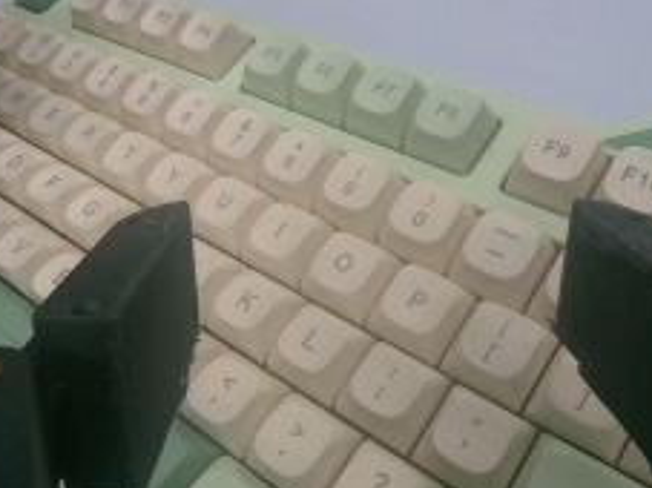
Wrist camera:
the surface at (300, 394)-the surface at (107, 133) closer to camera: The surface at (300, 394).
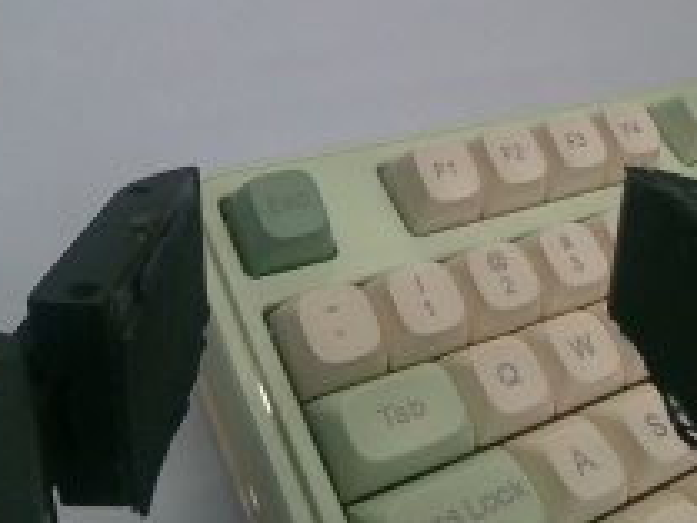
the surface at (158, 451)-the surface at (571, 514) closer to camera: The surface at (158, 451).
